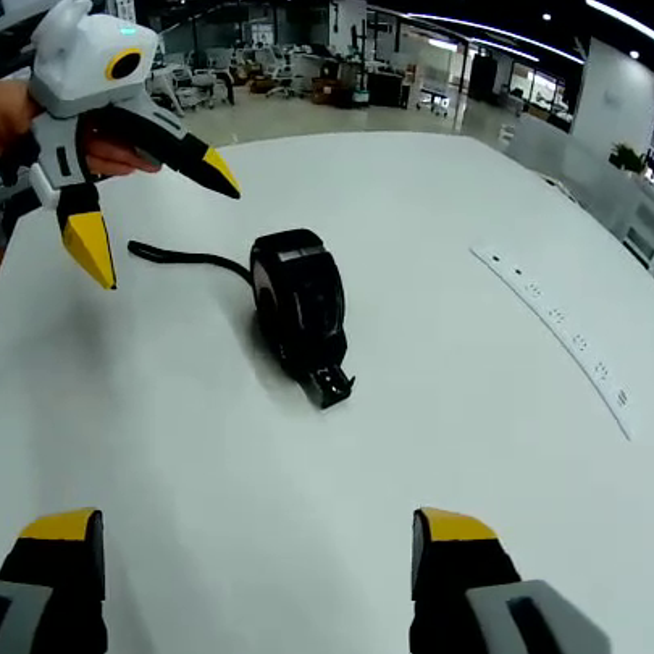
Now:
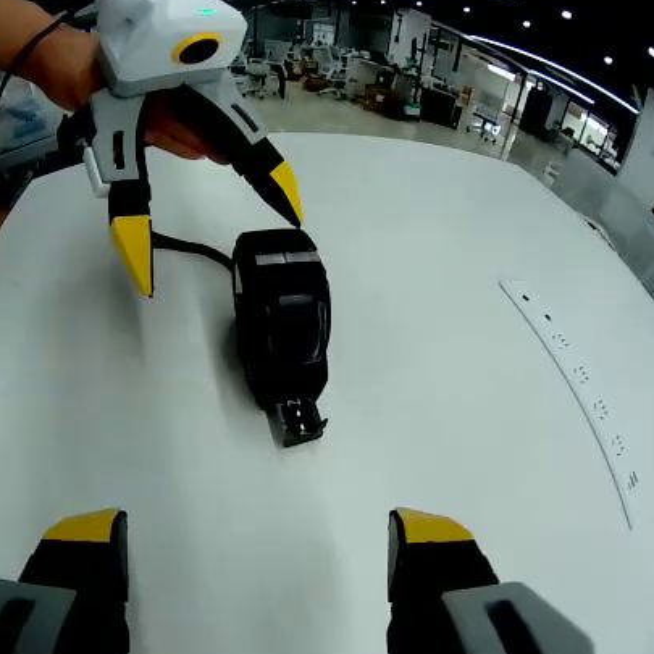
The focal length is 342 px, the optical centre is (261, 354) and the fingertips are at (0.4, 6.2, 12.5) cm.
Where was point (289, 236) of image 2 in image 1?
[299, 235]
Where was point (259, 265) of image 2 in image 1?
[282, 261]
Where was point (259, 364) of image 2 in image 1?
[291, 342]
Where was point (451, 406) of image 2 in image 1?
[448, 358]
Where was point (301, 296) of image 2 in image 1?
[319, 281]
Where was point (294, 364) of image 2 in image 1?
[317, 339]
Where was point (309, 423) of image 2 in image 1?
[339, 384]
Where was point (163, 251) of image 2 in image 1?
[172, 264]
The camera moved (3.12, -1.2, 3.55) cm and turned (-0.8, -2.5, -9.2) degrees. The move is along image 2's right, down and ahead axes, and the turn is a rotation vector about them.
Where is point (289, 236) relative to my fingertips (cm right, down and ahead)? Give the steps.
In image 1: (299, 235)
Lens distortion: small
Without the rotation = (299, 235) rotated by (0.8, 2.5, 9.2) degrees = (334, 238)
Disparity in x = 334 − 289 = 45 px
Pixels from centre = 334 − 261 = 73 px
Depth = (focal length × move right − pixels from centre × move ahead) ÷ disparity = (342 × 3.12 − 73 × 3.55) ÷ 45 = (1067.04 − 259.15) ÷ 45 = 807.89 ÷ 45 = 18.0 cm
Right of the camera ≈ 1.5 cm
Down from the camera ≈ -6.5 cm
From the fingertips = (right, down, depth) − fingertips = (1.5, -6.5, 18.0) − (0.4, 6.2, 12.5) = (1.1, -12.7, 5.5) cm
If I closed now, would that point be between the fingertips? no
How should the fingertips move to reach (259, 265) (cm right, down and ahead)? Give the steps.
In image 1: (282, 261)
Lens distortion: small
Without the rotation = (282, 261) rotated by (0.8, 2.5, 9.2) degrees = (312, 261)
Disparity in x = 312 − 259 = 53 px
Pixels from centre = 312 − 261 = 51 px
Depth = (focal length × move right − pixels from centre × move ahead) ÷ disparity = (342 × 3.12 − 51 × 3.55) ÷ 53 = (1067.04 − 181.05) ÷ 53 = 885.99 ÷ 53 = 16.7 cm
Right of the camera = (x − centre x) × depth ÷ focal length = (259 − 261) × 16.7 ÷ 342 = -0.1 cm
Down from the camera = (y − centre y) × depth ÷ focal length = (265 − 354) × 16.7 ÷ 342 = -4.3 cm
From the fingertips = (right, down, depth) − fingertips = (-0.1, -4.3, 16.7) − (0.4, 6.2, 12.5) = (-0.5, -10.5, 4.2) cm
If I closed now, would that point be between the fingertips? no
